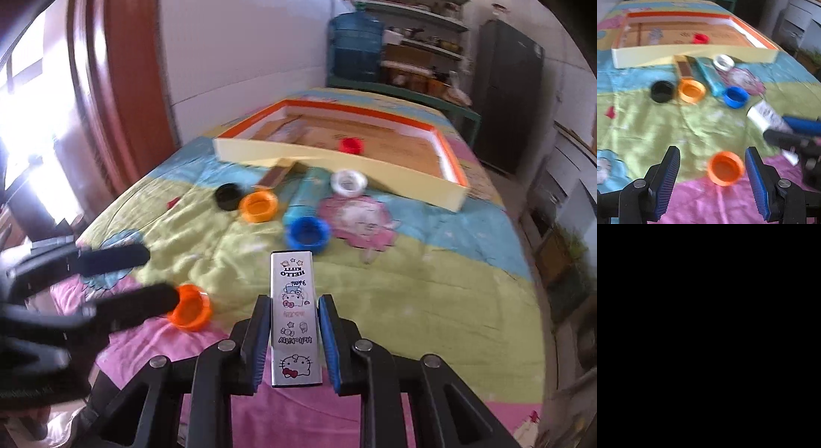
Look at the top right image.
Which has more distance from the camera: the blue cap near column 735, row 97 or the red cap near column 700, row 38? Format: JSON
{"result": "red cap"}

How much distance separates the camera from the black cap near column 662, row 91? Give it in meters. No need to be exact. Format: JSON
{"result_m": 0.20}

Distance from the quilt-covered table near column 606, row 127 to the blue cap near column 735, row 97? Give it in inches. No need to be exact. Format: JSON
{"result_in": 6}

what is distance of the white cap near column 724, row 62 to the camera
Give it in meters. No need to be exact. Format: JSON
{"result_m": 0.28}

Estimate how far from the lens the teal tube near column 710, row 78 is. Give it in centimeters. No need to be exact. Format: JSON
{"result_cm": 23}

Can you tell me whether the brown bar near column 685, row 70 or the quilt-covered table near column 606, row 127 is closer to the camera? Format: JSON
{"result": "quilt-covered table"}

